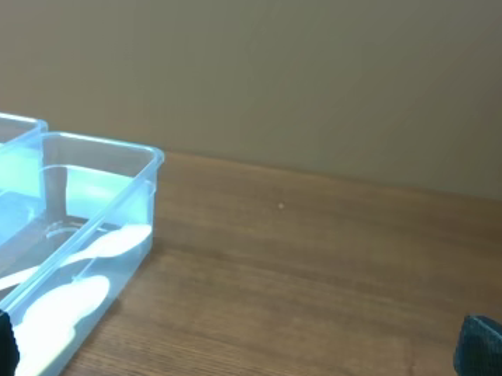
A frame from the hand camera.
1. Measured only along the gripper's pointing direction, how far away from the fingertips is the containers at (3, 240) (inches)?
Roughly 11 in
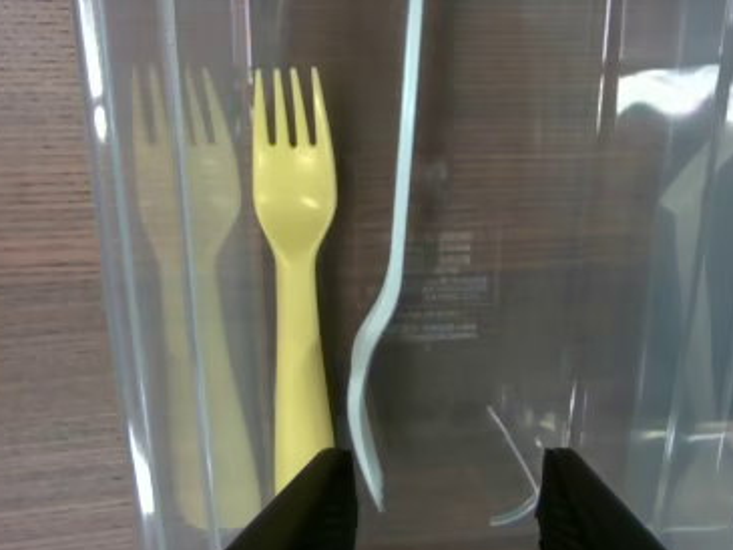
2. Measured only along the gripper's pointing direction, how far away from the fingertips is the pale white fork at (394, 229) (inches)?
Roughly 5 in
